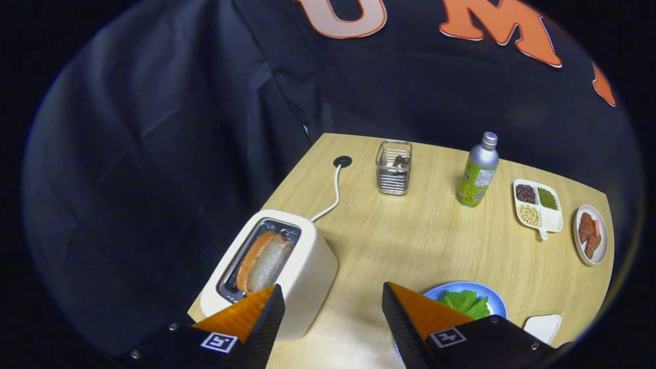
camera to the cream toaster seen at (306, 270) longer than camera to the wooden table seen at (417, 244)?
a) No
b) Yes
a)
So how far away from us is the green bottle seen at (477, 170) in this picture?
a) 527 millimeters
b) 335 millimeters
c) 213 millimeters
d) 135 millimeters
b)
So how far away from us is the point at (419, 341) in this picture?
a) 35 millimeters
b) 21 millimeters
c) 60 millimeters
c)
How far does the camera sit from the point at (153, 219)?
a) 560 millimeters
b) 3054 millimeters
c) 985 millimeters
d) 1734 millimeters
a)
